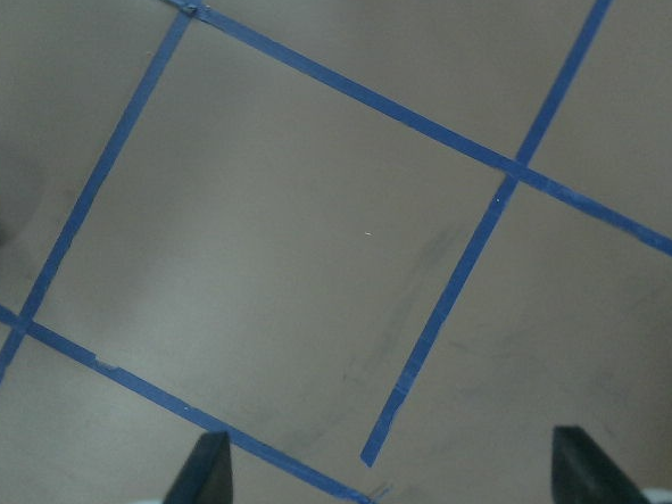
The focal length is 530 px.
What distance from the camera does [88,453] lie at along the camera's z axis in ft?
1.147

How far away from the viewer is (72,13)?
1.168 feet

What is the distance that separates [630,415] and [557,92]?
21.2 centimetres

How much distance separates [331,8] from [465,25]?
0.290ft

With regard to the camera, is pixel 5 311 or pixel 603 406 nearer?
pixel 603 406

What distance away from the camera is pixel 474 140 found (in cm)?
33.9

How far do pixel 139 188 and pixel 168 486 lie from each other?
196 mm

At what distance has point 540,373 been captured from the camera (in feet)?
1.096

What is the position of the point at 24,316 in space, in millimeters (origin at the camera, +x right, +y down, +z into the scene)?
(-206, 43, 354)

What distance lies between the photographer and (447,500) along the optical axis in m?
0.336

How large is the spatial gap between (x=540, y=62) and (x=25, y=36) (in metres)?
0.342

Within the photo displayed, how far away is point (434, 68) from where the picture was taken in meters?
0.341

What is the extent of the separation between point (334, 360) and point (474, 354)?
0.090 metres

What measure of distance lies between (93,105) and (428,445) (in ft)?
1.026

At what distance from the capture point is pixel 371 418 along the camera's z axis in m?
0.340

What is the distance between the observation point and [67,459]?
350 mm

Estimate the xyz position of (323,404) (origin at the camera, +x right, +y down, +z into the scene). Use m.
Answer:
(-0.008, 0.099, 0.342)

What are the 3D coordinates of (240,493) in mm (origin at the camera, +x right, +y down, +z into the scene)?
(-62, 156, 344)

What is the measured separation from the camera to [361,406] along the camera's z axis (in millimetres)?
340
